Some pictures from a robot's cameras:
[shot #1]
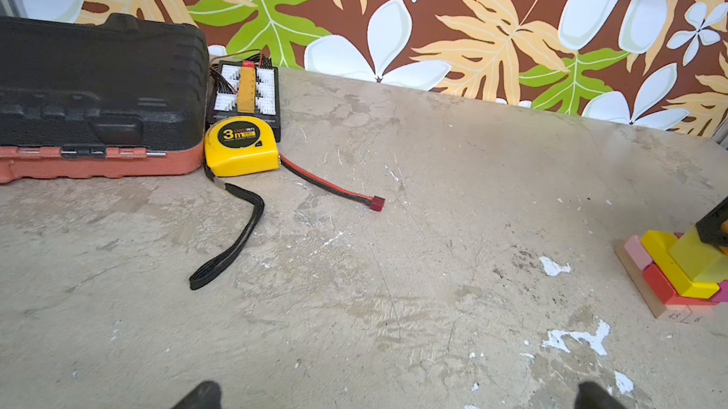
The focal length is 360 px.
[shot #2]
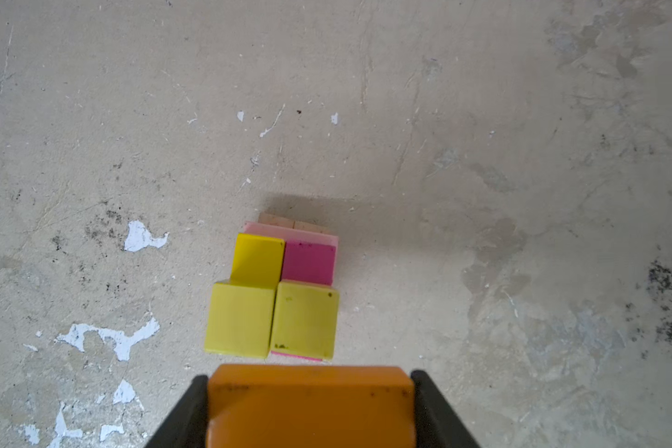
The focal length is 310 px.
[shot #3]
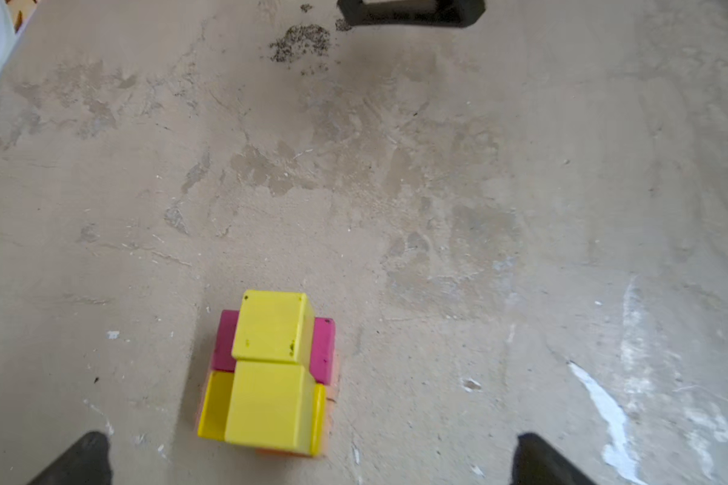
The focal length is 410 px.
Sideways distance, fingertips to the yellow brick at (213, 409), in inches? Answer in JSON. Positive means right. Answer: {"right_in": -2}
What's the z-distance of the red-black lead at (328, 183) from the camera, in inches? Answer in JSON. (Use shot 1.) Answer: {"answer_in": 13}
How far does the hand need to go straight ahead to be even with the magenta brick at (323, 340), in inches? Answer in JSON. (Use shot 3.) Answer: {"answer_in": 4}
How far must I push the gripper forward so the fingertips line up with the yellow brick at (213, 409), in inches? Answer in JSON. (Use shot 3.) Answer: {"answer_in": 3}
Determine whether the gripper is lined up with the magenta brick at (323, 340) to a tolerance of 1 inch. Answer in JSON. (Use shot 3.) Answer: {"answer": false}
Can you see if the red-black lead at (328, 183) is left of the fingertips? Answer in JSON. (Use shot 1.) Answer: {"answer": true}
